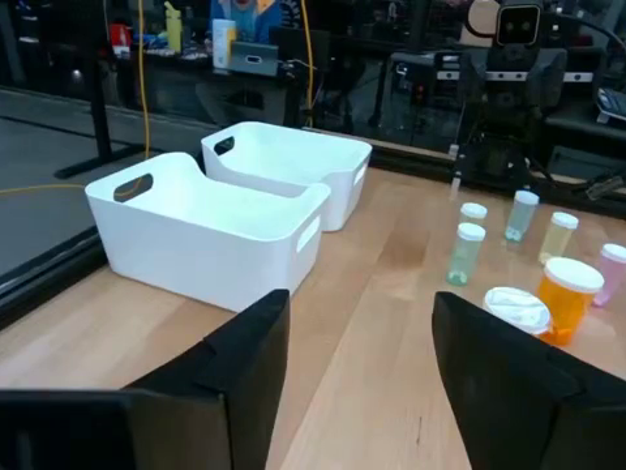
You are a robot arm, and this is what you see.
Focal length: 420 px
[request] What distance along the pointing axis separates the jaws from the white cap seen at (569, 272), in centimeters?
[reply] 22.1 centimeters
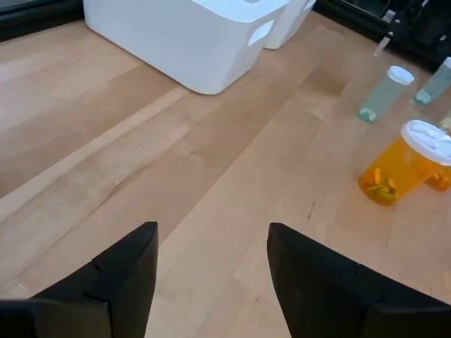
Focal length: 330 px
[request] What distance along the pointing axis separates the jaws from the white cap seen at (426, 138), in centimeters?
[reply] 14.9 centimeters
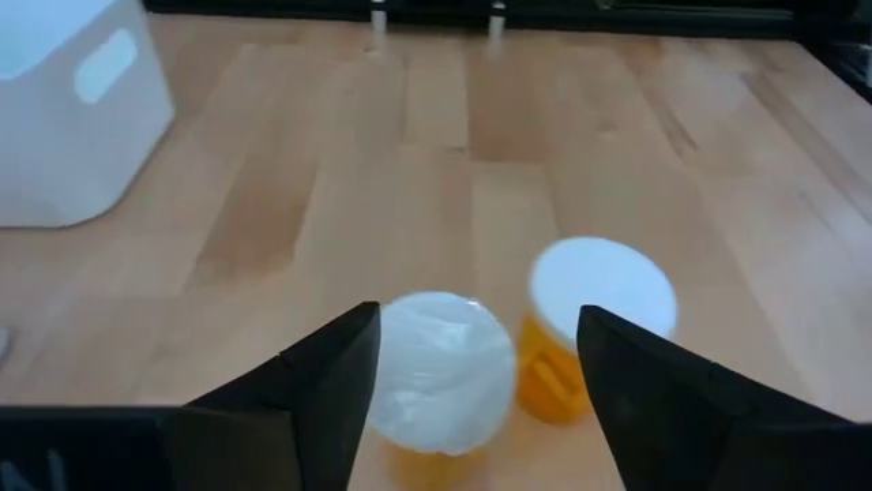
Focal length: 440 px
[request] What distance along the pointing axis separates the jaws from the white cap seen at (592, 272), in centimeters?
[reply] 3.1 centimeters
